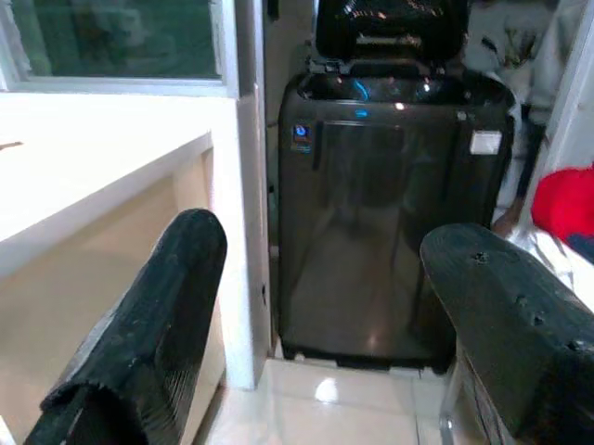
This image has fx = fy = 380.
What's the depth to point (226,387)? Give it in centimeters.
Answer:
I'd estimate 113.4 centimeters.
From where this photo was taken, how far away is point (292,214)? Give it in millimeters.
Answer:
Approximately 1006 millimeters.
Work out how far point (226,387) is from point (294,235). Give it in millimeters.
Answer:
About 516 millimeters apart.
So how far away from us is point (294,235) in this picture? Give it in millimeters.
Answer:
Roughly 1033 millimeters from the viewpoint.
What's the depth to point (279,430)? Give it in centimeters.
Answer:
About 99.3 centimeters.
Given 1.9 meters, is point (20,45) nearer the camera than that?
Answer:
yep
